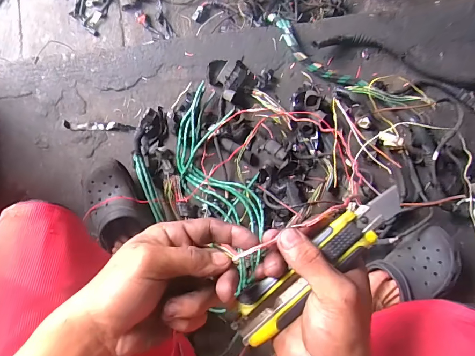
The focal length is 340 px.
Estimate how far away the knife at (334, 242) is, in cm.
25.5
